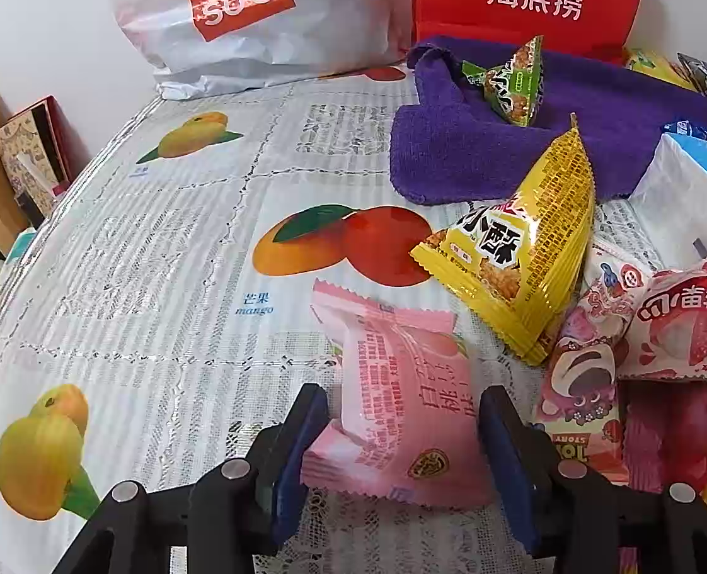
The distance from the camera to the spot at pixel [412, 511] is 99 mm.
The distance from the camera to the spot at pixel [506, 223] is 130 mm.
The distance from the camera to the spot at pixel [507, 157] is 176 mm.
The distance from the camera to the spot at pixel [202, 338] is 148 mm.
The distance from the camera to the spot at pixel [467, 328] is 141 mm.
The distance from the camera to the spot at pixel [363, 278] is 161 mm.
